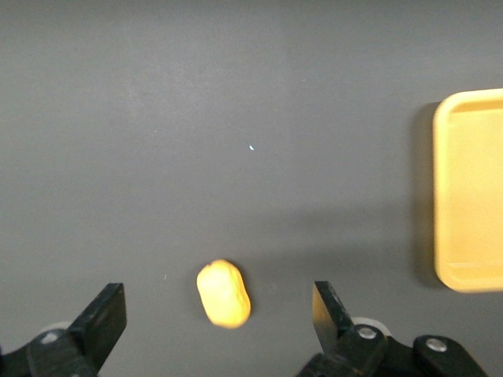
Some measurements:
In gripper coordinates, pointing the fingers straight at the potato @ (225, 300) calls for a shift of 1 centimetre left and 12 centimetres down.
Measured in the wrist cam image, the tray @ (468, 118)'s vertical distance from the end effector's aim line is 12 centimetres up.
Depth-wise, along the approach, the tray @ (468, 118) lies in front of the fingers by 27 centimetres.
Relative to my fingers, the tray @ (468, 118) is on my right.
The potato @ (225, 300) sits 28 centimetres from the gripper's fingertips.
